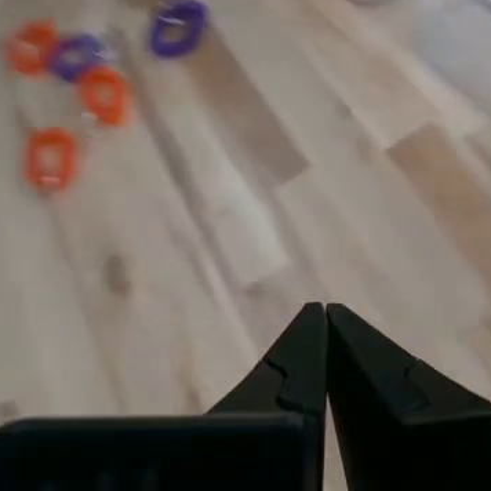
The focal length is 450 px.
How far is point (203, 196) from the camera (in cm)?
31.8
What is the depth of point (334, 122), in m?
0.31
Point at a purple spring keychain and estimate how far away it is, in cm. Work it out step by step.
Location: (79, 51)
Edges: (52, 72), (98, 39)
Apparent span = √((98 - 52)² + (72 - 39)²) = 57 px
True span ≈ 5.2 cm
Depth = focal length · true span / apparent span = 450 · 5.2 / 57 = 41.1 cm
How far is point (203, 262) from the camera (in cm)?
29.9
